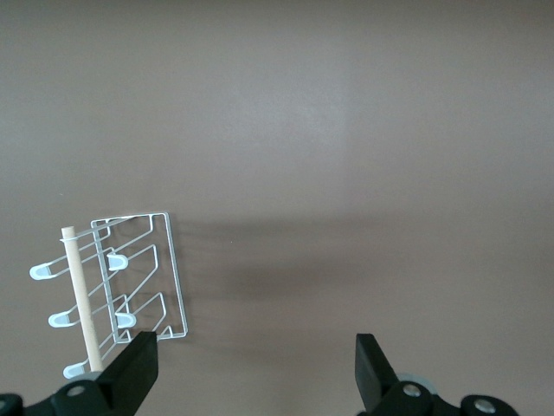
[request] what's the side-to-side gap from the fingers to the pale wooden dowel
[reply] left 9.8in
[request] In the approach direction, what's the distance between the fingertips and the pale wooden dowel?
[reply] 9.6in
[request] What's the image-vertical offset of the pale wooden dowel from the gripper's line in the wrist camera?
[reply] up 0.6in
